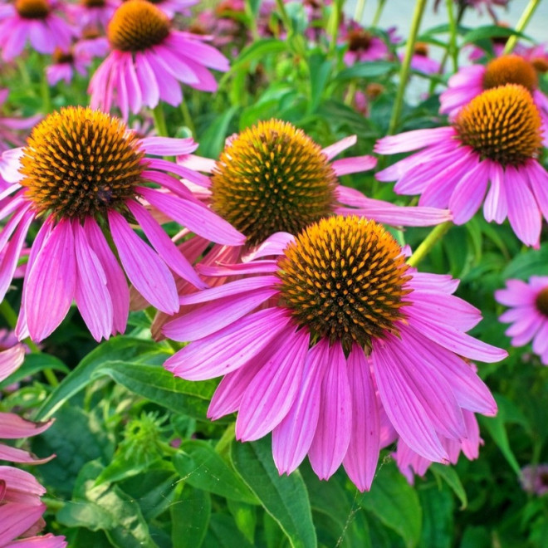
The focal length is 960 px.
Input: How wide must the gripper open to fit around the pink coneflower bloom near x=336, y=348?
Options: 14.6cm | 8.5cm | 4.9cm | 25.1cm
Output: 8.5cm
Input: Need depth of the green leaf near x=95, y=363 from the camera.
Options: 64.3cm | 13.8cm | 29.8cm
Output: 29.8cm
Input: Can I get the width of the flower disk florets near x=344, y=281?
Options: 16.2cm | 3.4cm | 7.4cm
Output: 3.4cm
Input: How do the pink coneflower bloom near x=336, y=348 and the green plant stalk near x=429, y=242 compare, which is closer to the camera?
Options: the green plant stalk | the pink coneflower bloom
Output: the pink coneflower bloom
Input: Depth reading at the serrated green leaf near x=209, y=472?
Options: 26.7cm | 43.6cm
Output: 26.7cm
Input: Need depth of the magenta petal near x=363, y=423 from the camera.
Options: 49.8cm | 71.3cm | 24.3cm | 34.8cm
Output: 24.3cm
